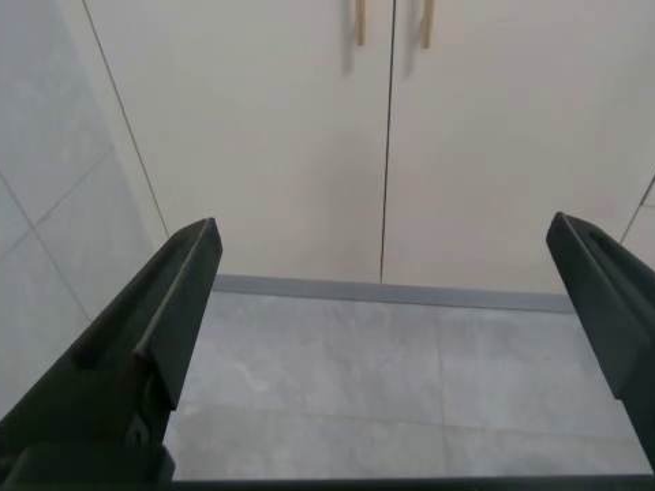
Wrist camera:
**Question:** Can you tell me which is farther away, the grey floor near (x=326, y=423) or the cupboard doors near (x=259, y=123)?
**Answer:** The grey floor.

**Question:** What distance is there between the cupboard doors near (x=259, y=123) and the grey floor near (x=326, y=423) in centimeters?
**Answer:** 53.1 cm.

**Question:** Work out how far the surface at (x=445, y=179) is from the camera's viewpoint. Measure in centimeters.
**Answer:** 70.6 cm.

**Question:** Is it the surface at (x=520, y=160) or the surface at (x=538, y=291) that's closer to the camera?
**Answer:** The surface at (x=520, y=160).

